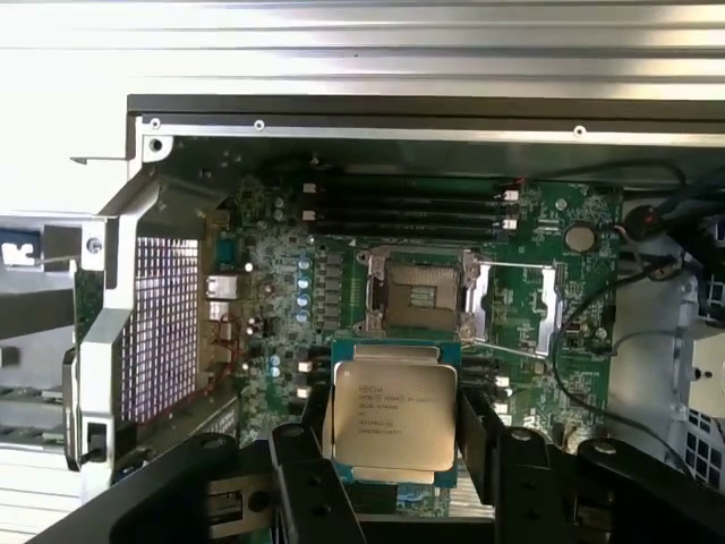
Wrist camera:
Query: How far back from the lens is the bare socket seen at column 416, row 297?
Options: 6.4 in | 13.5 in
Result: 13.5 in
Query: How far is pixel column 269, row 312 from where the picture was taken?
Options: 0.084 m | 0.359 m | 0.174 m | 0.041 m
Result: 0.359 m
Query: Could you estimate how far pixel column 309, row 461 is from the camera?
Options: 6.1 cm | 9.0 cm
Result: 9.0 cm
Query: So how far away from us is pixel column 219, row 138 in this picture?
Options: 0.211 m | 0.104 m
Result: 0.211 m
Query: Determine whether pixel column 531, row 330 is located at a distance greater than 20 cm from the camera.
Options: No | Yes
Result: Yes
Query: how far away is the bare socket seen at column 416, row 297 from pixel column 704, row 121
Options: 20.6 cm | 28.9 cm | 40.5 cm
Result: 20.6 cm
